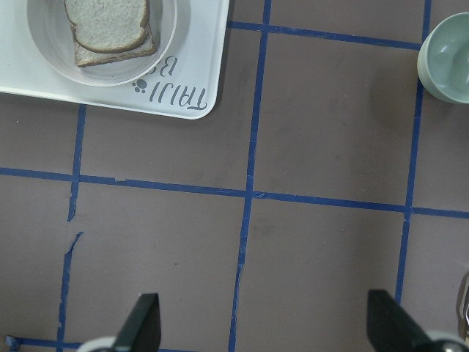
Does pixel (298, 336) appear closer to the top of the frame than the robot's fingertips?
no
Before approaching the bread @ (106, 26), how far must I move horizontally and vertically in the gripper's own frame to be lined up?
left by 17.9 centimeters, then up by 21.8 centimeters
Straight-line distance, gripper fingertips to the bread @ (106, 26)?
41.3 centimeters
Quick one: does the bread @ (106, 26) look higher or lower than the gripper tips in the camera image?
higher
